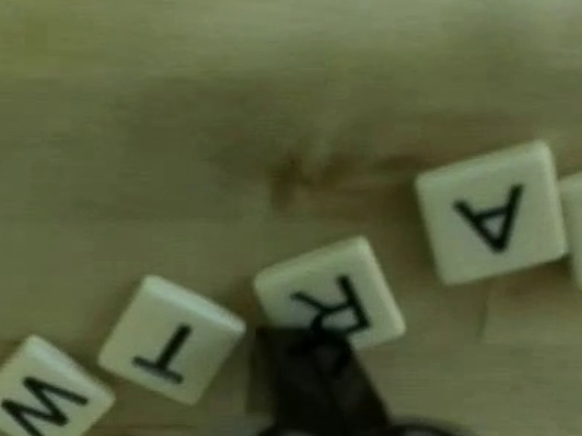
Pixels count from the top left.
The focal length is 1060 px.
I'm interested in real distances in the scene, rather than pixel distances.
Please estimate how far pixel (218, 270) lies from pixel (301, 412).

1.5in

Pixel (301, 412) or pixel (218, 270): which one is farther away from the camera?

pixel (218, 270)

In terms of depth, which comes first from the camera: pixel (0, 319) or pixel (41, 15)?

pixel (41, 15)

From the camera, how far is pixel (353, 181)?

6.4in

